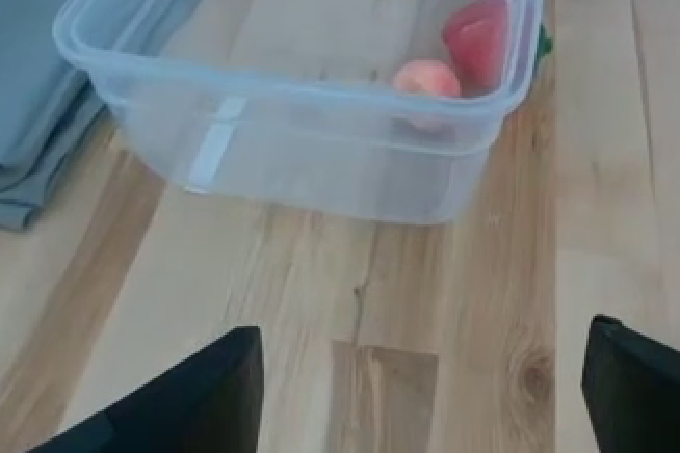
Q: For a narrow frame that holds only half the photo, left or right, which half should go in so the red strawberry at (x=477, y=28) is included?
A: right
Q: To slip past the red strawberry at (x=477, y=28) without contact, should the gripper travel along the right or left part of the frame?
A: left
